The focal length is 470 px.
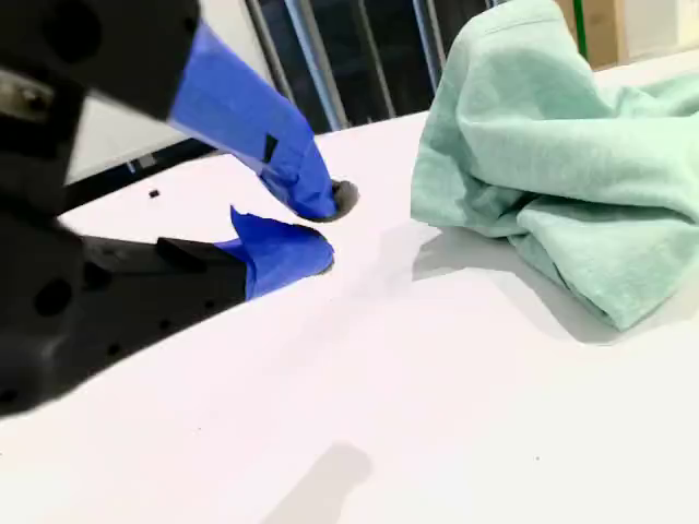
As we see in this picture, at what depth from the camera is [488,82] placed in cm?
18.0

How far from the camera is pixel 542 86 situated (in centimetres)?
17.9

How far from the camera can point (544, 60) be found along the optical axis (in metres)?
0.175

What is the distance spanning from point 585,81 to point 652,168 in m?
0.051

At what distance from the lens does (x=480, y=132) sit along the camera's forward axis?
180 millimetres

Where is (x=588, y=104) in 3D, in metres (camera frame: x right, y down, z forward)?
(0.081, -0.062, 0.180)

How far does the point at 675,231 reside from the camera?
0.142 m

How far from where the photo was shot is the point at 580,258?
0.147 meters

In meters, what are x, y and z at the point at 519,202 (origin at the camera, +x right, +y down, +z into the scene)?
(0.062, -0.024, 0.201)

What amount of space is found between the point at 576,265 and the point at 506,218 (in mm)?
60

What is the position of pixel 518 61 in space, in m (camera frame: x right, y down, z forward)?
(0.053, -0.078, 0.177)

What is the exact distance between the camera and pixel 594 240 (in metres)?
0.150

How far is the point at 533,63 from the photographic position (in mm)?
176

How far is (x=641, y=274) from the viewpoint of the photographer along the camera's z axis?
0.140m

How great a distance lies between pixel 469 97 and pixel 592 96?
45 millimetres
